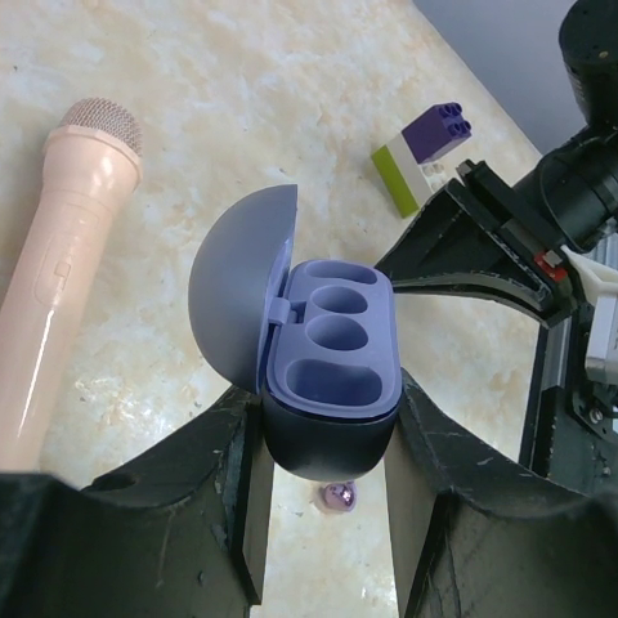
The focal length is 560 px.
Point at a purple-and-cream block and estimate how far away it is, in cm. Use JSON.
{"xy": [437, 131], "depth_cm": 44.4}
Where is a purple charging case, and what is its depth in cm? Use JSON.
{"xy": [292, 325], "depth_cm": 12.0}
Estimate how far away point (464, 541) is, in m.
0.063
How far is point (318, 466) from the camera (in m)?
0.110
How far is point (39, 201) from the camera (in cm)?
29.4
